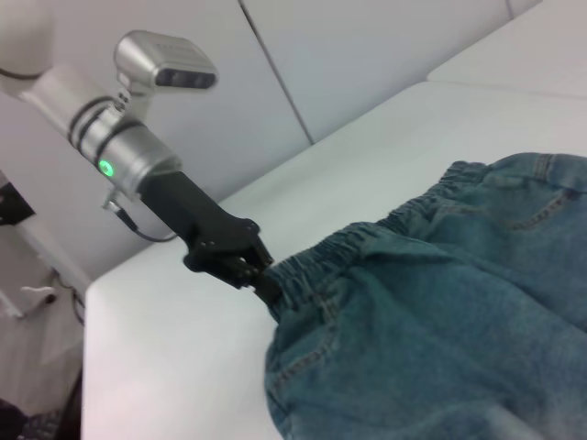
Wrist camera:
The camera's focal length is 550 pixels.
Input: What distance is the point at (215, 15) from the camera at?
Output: 28.6in
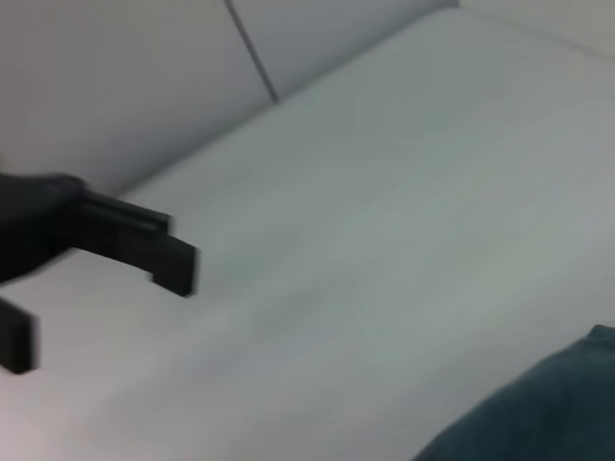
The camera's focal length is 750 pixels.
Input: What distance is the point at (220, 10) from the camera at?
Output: 25.1in
